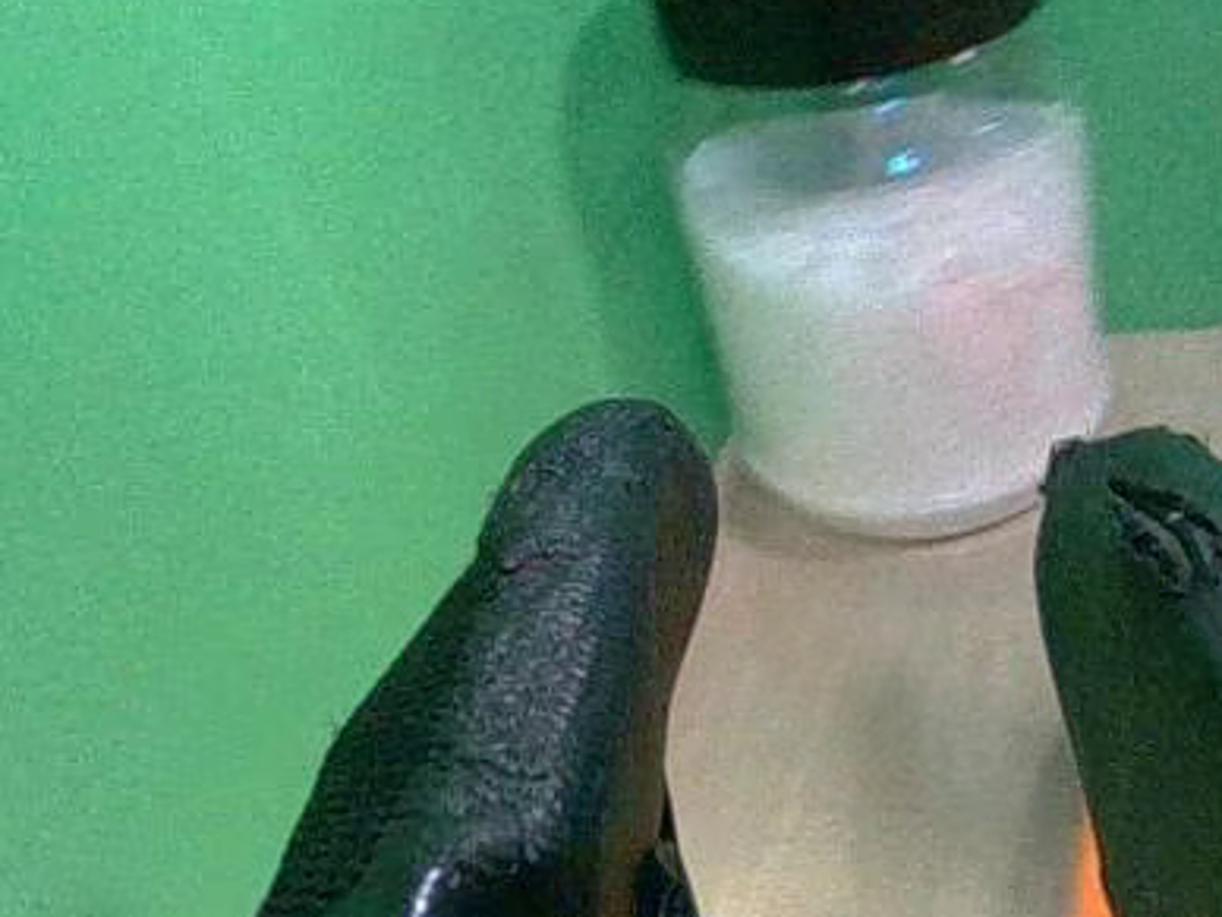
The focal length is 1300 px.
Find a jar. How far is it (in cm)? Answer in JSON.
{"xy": [877, 146], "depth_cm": 31.0}
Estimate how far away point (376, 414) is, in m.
0.273
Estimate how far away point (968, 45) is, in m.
0.294
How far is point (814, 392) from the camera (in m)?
0.341
